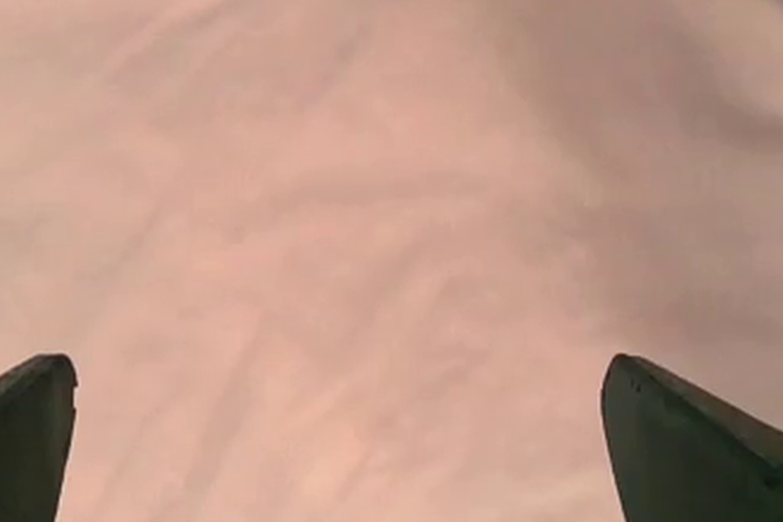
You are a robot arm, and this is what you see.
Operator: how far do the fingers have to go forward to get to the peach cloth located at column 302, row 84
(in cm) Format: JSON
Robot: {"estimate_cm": 19.5}
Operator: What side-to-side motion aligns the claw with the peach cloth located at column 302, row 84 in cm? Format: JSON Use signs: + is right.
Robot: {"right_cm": -1.4}
